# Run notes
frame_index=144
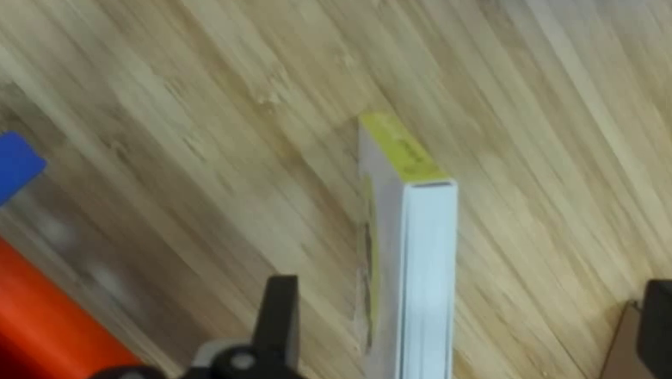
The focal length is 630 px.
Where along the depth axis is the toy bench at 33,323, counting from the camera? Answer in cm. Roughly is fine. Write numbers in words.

eighteen centimetres

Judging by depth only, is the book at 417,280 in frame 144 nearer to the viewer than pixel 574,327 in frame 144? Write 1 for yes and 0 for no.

1

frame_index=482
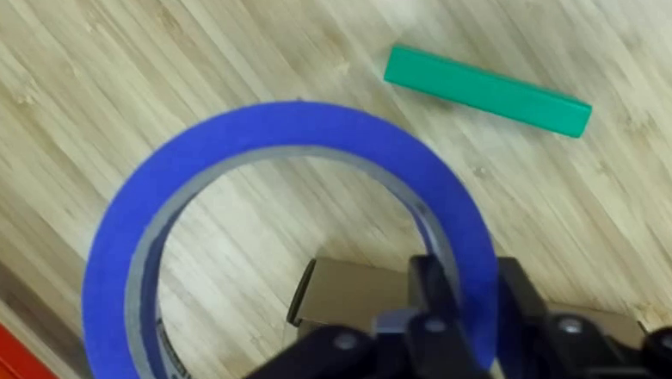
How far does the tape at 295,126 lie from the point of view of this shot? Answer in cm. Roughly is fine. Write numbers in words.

fifteen centimetres

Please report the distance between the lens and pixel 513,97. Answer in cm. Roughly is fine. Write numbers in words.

twenty-seven centimetres

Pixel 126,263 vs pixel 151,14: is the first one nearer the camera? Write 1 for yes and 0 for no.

1

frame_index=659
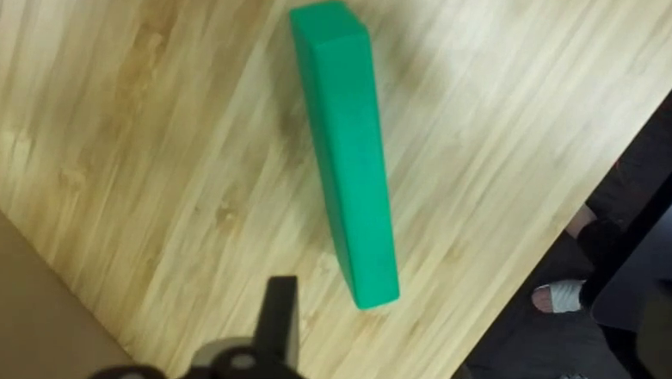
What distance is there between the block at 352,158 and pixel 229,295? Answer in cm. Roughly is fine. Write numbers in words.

eight centimetres

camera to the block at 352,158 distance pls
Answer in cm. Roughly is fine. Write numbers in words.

sixteen centimetres

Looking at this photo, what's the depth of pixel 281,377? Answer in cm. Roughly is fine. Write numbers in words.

eleven centimetres

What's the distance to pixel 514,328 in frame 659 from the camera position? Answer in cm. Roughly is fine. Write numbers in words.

one hundred fifty-six centimetres

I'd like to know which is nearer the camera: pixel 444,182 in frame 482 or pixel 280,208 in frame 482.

pixel 444,182 in frame 482

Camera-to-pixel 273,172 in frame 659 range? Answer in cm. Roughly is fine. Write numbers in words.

twenty centimetres

